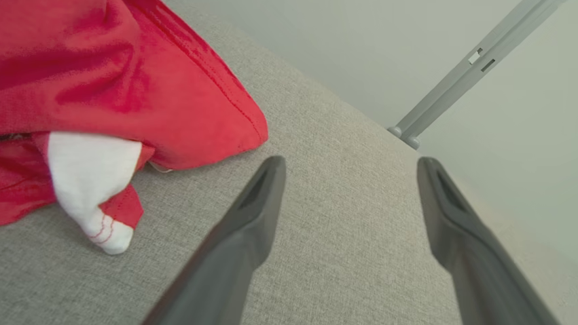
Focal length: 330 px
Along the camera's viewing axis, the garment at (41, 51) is 0.15 m out.
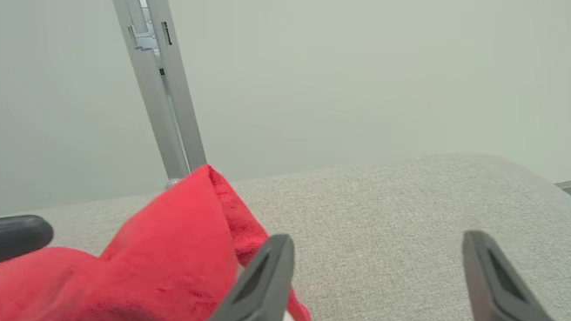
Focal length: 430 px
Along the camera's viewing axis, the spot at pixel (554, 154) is 0.98 m out.
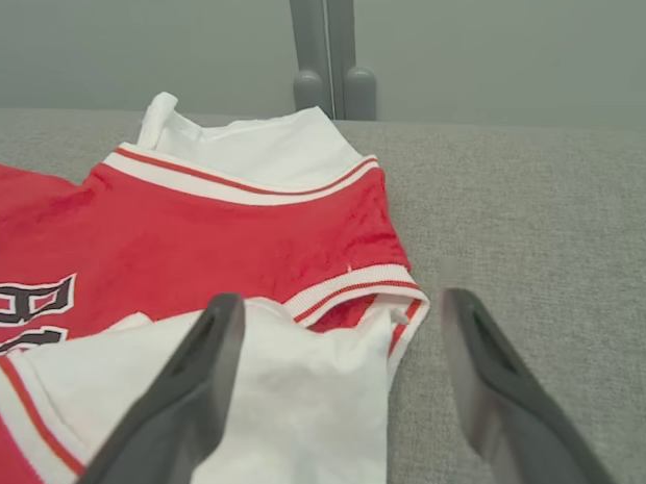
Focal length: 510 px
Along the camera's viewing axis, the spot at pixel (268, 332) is 0.19 m out.
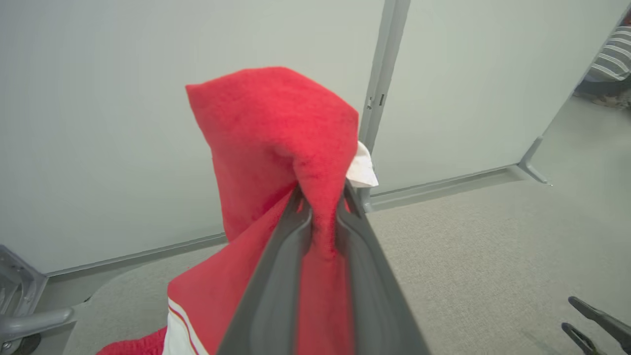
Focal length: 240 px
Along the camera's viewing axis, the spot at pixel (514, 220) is 0.51 m out.
